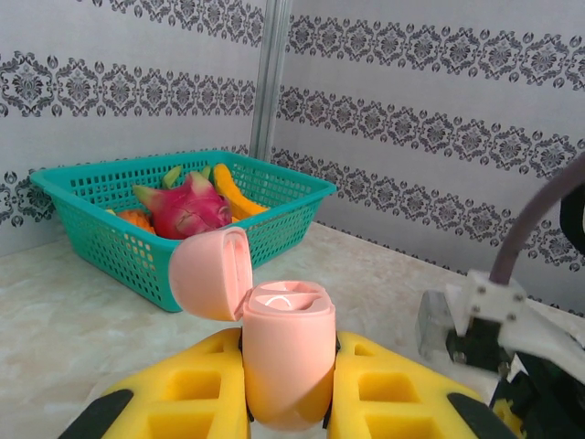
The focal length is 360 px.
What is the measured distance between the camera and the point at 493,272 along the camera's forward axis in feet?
0.485

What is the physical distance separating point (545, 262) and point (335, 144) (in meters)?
0.427

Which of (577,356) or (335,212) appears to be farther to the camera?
(335,212)

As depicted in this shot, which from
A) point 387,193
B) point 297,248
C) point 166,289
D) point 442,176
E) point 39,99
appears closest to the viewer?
point 166,289

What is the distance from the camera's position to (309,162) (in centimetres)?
77.6

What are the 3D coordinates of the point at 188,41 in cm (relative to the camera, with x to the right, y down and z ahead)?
(-15.9, -29.4, 58.0)

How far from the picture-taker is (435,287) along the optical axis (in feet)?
1.749

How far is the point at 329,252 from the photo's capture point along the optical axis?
0.588 metres

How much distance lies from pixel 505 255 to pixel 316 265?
407mm

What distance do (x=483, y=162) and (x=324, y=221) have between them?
13.02 inches

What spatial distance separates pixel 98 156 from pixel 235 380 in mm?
529

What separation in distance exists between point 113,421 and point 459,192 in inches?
26.62

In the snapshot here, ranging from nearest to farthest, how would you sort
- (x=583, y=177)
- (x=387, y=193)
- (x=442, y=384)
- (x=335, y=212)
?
(x=442, y=384)
(x=583, y=177)
(x=387, y=193)
(x=335, y=212)

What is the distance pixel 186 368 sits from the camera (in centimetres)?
7.0

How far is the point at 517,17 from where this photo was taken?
53.5 centimetres

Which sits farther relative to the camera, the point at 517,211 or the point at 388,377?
the point at 517,211

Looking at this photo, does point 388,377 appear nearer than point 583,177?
Yes

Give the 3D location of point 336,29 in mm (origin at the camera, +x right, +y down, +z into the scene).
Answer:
(96, -365, 677)

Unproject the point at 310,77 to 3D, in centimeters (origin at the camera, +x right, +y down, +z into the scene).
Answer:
(4.9, -29.5, 72.8)

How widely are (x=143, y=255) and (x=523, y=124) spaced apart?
0.589 metres

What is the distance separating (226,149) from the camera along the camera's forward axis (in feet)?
2.452

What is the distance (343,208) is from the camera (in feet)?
2.499

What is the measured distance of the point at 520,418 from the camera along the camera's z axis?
0.607 ft
